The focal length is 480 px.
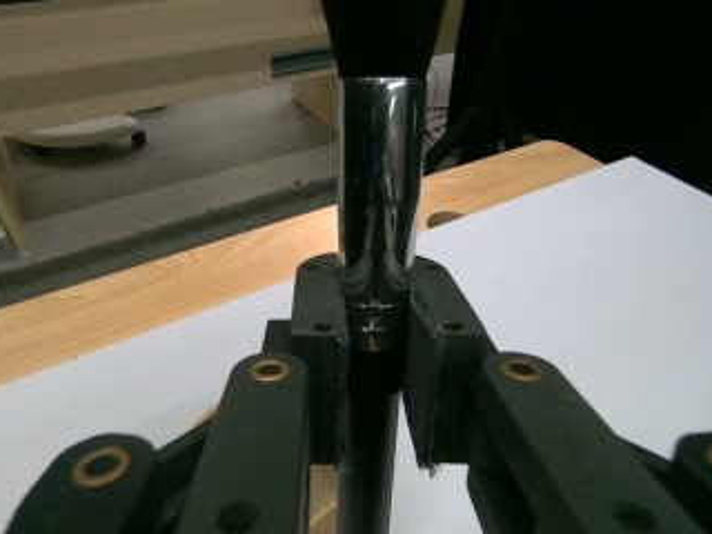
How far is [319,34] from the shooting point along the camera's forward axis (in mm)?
1415

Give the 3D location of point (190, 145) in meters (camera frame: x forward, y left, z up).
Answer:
(1.733, 0.611, 0.446)

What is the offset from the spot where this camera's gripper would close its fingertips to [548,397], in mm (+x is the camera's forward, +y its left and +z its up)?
(-47, -25, -10)

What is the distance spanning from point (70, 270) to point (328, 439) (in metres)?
1.364

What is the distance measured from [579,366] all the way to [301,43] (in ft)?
4.334

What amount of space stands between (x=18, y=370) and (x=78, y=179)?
4.731 feet

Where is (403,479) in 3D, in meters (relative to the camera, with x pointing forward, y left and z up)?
(0.267, -0.026, -0.117)

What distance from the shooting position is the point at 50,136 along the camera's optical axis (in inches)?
58.90

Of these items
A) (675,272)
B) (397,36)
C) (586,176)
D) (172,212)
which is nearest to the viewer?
(397,36)

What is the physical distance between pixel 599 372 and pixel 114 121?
169.7 cm

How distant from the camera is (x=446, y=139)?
152.8 centimetres

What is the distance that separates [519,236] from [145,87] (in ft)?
3.714

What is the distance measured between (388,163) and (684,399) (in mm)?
332

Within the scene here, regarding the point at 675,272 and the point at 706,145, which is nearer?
the point at 675,272

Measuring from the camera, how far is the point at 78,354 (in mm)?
330

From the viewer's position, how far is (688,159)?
1069 millimetres

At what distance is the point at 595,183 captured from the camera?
1.707 ft

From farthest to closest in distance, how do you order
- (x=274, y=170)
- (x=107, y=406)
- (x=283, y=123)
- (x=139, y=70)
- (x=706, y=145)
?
(x=283, y=123), (x=274, y=170), (x=139, y=70), (x=706, y=145), (x=107, y=406)

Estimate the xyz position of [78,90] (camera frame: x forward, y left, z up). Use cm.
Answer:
(112.8, 67.8, 43.4)

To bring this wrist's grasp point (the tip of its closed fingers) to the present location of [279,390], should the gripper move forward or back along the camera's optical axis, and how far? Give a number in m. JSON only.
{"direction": "back", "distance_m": 0.048}

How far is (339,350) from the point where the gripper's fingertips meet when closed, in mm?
38

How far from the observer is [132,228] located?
4.474ft

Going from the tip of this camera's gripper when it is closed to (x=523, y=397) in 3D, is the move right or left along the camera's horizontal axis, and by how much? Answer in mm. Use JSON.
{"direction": "right", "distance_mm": 22}

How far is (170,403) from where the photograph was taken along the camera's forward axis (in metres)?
0.288

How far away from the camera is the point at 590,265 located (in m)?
0.418

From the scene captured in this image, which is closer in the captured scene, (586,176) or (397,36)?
(397,36)

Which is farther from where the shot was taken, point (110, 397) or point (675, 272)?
point (675, 272)
